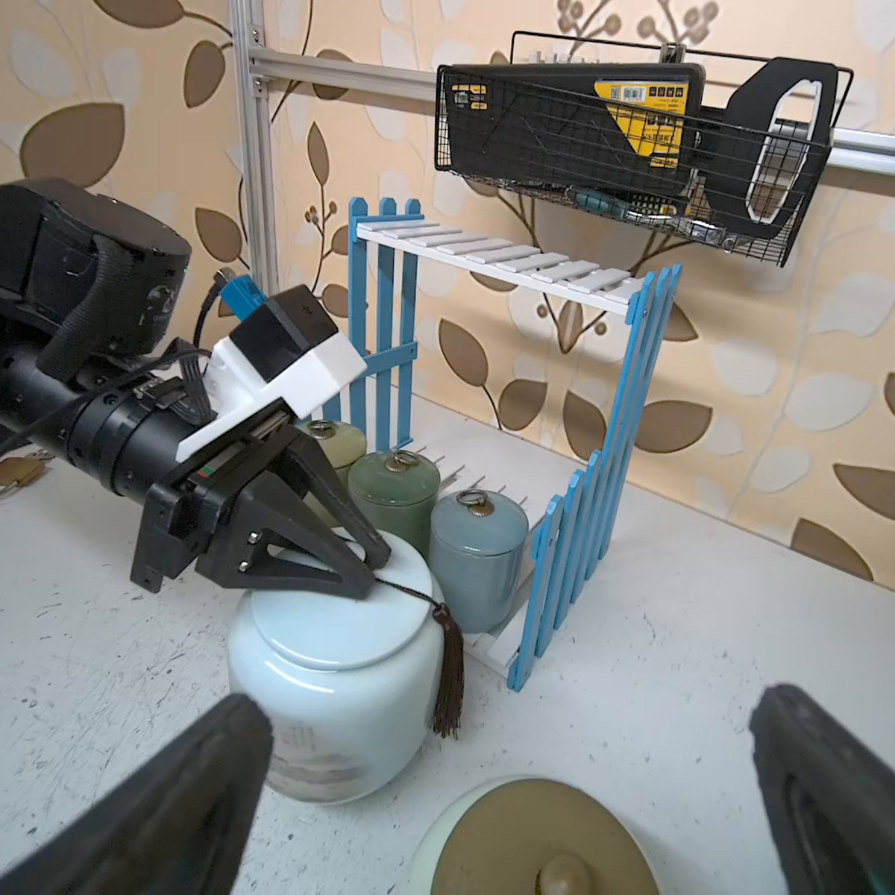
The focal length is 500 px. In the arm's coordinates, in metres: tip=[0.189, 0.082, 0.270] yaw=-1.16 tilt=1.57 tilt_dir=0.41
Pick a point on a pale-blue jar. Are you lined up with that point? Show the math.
Pale-blue jar: at (332, 697)
Where the gripper would land if lowered vertically: below the image
Error right in the image ≈ -0.069 m
Error up in the image ≈ 0.105 m
Image right, in the arm's axes = (cos(yaw), sin(yaw)) = (cos(-1.16), sin(-1.16)) = (0.399, -0.917)
Image up, in the arm's axes = (-sin(yaw), cos(yaw)) = (0.917, 0.399)
Move = error right * image right + error up * image up = -0.069 * (0.399, -0.917) + 0.105 * (0.917, 0.399) = (0.069, 0.105) m
New position = tip + move = (0.189, 0.082) + (0.069, 0.105) = (0.258, 0.187) m
Length of the move = sqrt(0.069^2 + 0.105^2) = 0.126 m
Lined up (within 0.02 m)? 0.126 >= 0.02, so no
